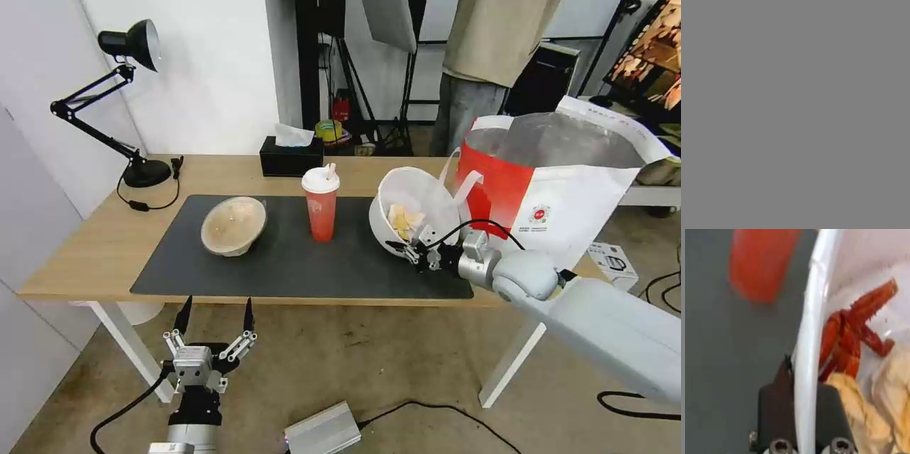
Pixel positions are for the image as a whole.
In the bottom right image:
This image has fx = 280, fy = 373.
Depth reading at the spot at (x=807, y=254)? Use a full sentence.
Measured from the camera, the spot at (x=807, y=254) is 42.1 centimetres away.
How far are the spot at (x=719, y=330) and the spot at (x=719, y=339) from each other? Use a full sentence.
In the real scene, the spot at (x=719, y=330) and the spot at (x=719, y=339) are separated by 0.9 centimetres, point to point.
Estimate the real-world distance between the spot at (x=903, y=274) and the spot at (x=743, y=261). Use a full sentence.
The straight-line distance between the spot at (x=903, y=274) and the spot at (x=743, y=261) is 14.5 centimetres.
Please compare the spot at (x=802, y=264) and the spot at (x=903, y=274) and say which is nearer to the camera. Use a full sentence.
Depth-wise, of the spot at (x=802, y=264) and the spot at (x=903, y=274), the nearer is the spot at (x=903, y=274).
